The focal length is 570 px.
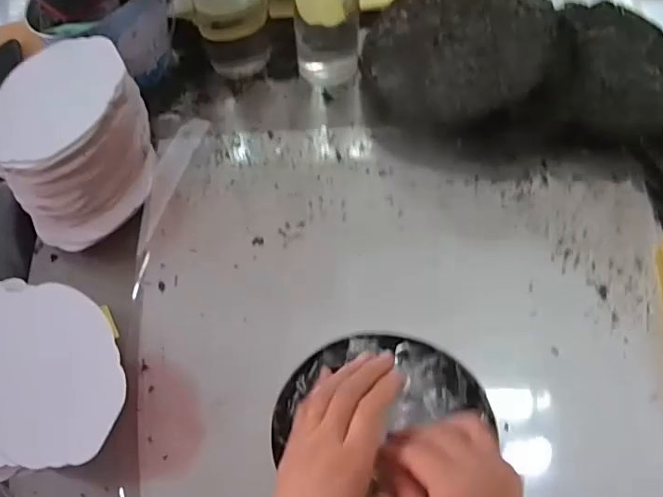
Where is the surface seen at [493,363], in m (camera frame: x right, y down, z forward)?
(0.142, 0.102, 0.480)

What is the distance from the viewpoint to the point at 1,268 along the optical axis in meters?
0.550

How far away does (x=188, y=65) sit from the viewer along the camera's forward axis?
0.648 m

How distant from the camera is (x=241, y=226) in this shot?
54.5 centimetres

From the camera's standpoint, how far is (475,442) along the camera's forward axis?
349 millimetres

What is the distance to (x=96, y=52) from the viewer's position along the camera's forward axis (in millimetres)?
469

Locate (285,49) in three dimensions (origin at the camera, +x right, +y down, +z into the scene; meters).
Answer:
(-0.059, -0.227, 0.626)

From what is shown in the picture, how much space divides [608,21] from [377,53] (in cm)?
27.2

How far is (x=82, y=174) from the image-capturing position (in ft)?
1.534

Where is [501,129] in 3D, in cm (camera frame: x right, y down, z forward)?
(15.5, -11.3, 50.7)

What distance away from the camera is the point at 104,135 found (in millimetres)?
464

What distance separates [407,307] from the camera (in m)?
0.505

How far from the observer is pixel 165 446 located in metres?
0.467
